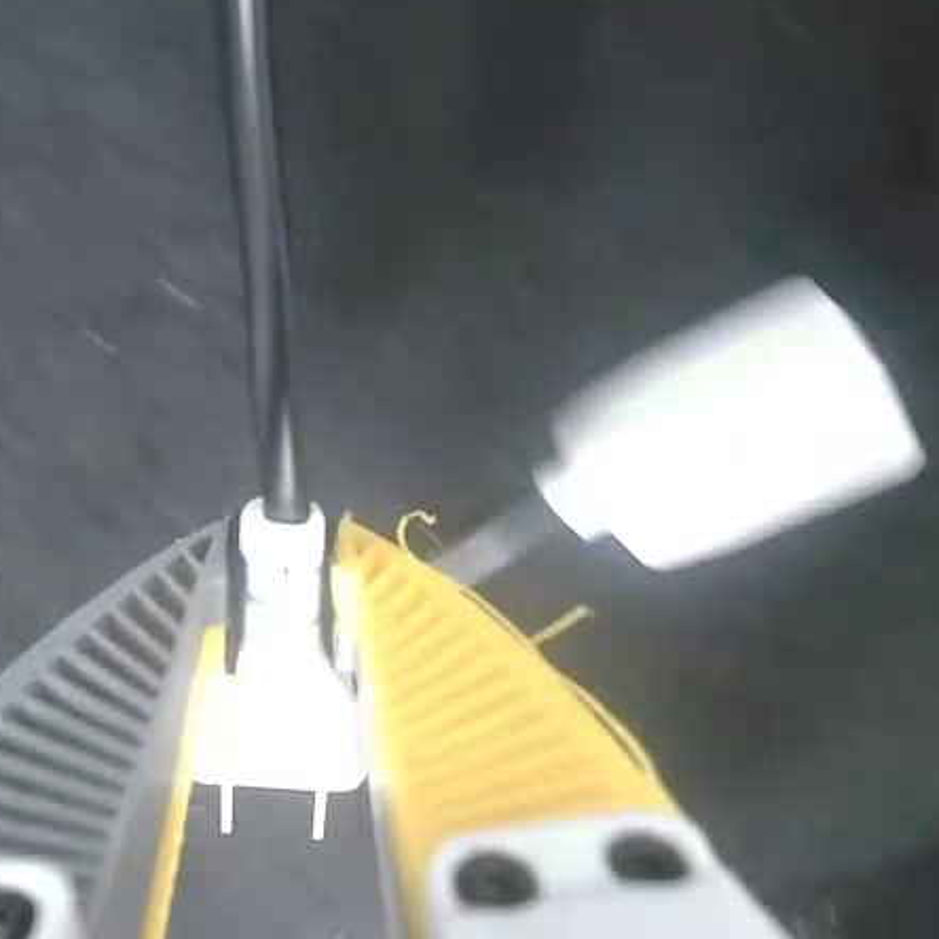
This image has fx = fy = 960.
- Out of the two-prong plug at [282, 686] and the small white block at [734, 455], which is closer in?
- the two-prong plug
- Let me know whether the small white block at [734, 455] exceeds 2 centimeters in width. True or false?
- true
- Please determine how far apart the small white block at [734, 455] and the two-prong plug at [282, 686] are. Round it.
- around 8 centimeters
